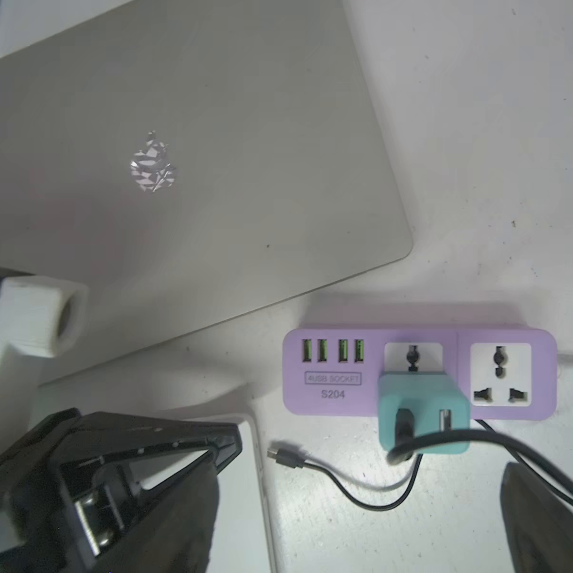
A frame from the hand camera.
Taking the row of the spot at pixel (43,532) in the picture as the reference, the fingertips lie above it.
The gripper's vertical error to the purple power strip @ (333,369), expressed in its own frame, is 3cm down.
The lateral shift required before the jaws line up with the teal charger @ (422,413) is 4cm right.
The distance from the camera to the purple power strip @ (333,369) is 18cm.
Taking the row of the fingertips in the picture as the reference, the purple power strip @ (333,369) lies above it.
